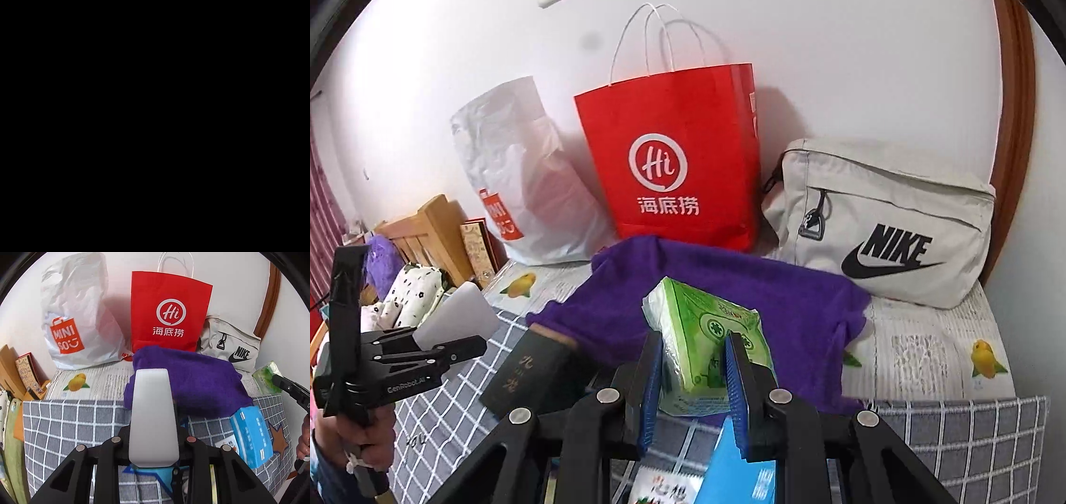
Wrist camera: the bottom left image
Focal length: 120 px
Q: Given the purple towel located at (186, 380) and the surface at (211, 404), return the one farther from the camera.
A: The purple towel located at (186, 380) sits farther back.
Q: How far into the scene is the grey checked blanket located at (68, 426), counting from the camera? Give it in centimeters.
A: Close to 20.2 centimeters.
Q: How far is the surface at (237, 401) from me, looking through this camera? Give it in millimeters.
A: The surface at (237, 401) sits about 295 millimeters away.
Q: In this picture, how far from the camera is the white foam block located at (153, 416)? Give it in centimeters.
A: I'd say 7.7 centimeters.
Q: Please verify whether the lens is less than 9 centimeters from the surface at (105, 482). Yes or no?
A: Yes
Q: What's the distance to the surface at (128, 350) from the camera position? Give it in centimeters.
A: It's 39.0 centimeters away.
